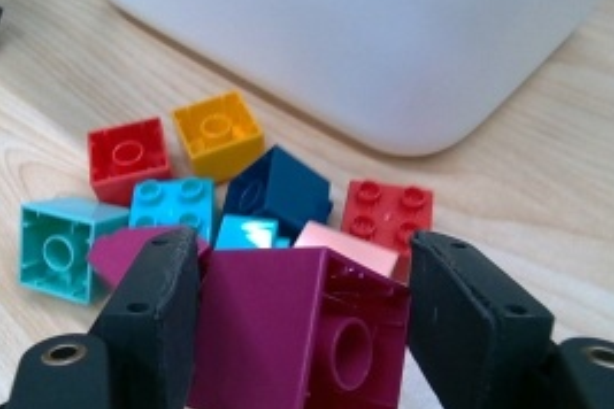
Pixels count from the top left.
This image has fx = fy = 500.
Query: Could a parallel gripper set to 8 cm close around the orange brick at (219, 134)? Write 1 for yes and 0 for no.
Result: 1
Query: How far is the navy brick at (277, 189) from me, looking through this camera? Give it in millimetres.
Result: around 179 mm
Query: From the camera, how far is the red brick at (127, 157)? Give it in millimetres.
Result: around 212 mm
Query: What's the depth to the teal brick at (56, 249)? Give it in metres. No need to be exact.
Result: around 0.19 m
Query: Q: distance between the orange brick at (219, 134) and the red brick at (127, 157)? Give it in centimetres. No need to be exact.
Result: around 4 cm
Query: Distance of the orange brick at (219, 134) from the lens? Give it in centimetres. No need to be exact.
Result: around 21 cm
